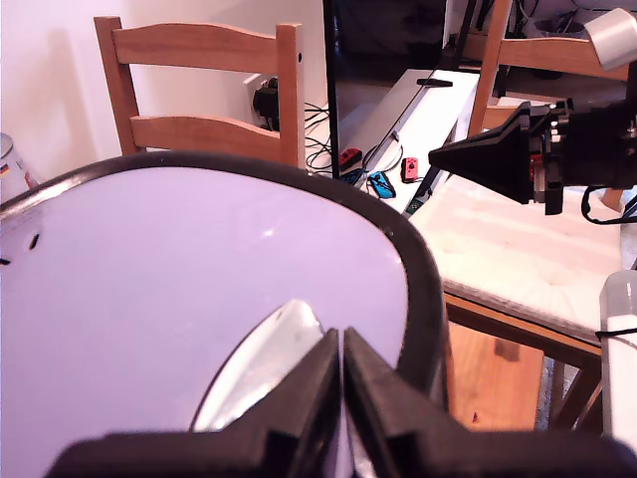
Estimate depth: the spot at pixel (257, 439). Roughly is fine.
6 centimeters.

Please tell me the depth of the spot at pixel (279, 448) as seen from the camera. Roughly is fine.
6 centimeters.

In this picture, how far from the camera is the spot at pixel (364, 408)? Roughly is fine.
9 centimeters.

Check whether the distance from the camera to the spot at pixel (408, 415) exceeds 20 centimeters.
No.

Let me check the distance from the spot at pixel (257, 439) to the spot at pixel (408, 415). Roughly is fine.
4 centimeters.

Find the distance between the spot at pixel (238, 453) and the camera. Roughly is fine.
5 centimeters.

